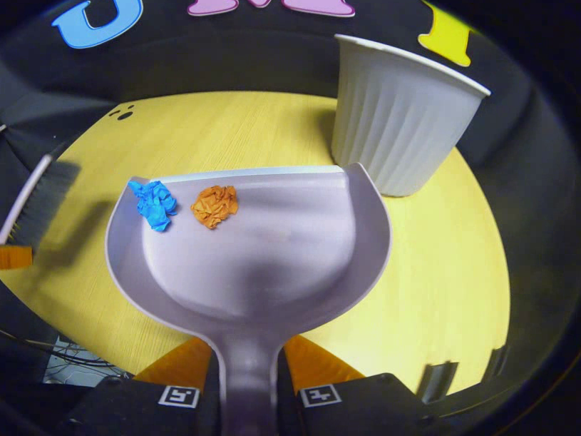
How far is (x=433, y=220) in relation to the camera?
287mm

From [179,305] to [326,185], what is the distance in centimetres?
15.9

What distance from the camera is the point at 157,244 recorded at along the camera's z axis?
168mm

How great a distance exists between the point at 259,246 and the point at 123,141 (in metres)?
0.449

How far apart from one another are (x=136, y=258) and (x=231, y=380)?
129 millimetres

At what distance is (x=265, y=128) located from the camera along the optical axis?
1.286 feet

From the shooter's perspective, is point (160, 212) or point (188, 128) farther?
point (188, 128)

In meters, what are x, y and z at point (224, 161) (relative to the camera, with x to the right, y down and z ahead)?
(-0.099, -0.100, 0.331)

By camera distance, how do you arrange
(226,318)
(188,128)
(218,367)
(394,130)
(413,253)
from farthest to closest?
(188,128), (413,253), (394,130), (226,318), (218,367)

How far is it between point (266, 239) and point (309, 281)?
0.162 feet

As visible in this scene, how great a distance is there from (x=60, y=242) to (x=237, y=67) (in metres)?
0.572

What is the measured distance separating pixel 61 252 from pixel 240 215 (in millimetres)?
314

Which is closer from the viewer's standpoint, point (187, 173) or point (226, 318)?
point (226, 318)

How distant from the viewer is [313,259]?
167 millimetres

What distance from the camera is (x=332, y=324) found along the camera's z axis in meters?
0.200

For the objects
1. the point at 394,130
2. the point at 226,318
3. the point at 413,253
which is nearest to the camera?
the point at 226,318

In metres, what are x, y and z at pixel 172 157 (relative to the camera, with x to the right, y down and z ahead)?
(-0.196, -0.122, 0.339)

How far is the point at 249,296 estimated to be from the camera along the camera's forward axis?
5.93 inches

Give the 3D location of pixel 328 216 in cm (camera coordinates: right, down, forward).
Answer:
(3.1, -0.1, 18.3)

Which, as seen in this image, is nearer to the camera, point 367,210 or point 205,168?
point 367,210

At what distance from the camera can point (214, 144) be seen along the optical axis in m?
0.360

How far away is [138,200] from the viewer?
0.569ft

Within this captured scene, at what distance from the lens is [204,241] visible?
174mm
